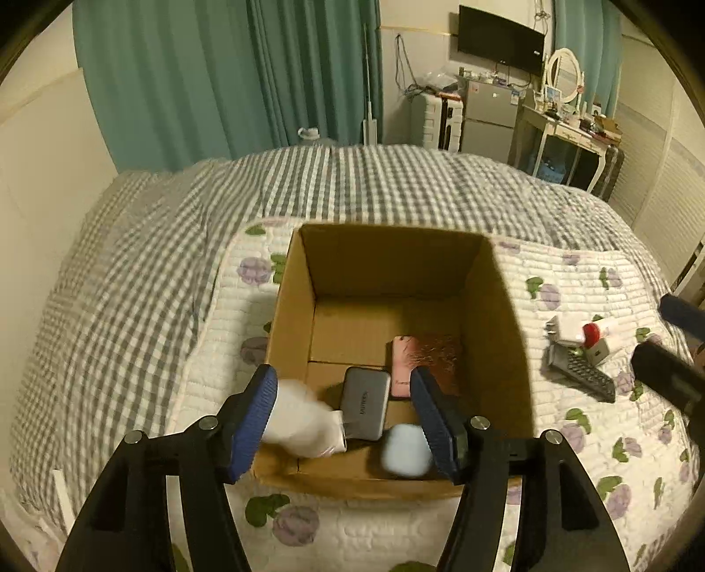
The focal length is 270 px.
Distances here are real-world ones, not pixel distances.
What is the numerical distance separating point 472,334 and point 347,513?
0.213m

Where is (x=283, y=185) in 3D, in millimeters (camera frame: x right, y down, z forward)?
(-101, -204, 436)

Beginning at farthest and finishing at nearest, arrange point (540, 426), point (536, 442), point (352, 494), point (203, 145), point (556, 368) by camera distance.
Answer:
point (203, 145)
point (556, 368)
point (540, 426)
point (352, 494)
point (536, 442)

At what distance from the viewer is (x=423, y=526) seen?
0.553 ft

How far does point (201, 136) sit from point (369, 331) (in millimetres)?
1316

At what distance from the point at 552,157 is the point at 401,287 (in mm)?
2431

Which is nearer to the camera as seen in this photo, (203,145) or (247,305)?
(247,305)

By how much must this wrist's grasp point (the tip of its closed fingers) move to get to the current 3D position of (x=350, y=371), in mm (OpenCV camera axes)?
(8, 28, 108)

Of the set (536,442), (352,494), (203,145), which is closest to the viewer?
(536,442)

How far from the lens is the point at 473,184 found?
1.378 feet

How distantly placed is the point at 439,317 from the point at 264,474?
0.786 feet

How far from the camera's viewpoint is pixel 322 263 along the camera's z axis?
11.10 inches

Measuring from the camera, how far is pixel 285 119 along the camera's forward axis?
1.816 meters

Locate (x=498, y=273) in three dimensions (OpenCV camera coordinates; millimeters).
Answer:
(135, -24, 206)

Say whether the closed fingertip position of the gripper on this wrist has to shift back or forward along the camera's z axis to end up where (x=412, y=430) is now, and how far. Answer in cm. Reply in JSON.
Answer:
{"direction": "forward", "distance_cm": 8.7}

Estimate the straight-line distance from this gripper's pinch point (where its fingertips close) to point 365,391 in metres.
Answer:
0.108

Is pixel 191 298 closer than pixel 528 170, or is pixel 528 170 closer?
pixel 191 298

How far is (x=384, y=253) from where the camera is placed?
0.263 metres

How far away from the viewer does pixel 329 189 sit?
43.4 cm

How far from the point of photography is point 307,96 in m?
1.668

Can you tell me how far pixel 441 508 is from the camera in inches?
7.03

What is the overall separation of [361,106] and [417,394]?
2266mm

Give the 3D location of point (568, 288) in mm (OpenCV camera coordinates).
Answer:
(363, -21, 322)

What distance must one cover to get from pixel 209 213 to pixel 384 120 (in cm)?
196.8

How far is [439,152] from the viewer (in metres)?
0.494

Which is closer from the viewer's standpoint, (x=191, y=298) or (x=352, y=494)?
(x=352, y=494)

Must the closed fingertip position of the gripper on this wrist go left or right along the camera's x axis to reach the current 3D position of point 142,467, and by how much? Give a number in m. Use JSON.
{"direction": "left", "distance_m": 0.055}
